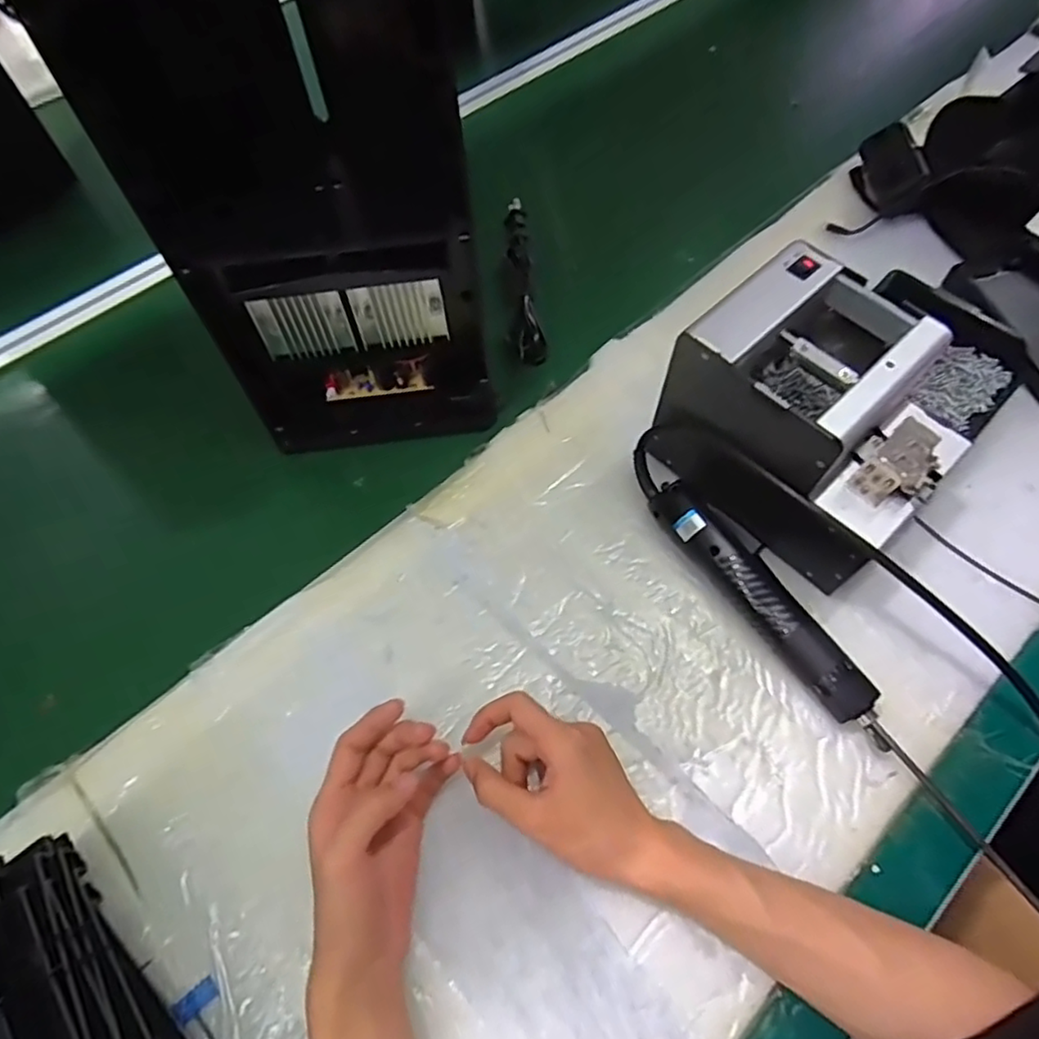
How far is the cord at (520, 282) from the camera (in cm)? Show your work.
Edge pixels: (509, 202), (534, 367)
True size ~ 16.5 cm
Size in pixels = sqrt((534 - 509)**2 + (367 - 202)**2) = 167 px
Focal length ~ 650 px
Distance from the camera = focal length * true size / size in pixels = 650 * 16.5 / 167 = 64.2 cm
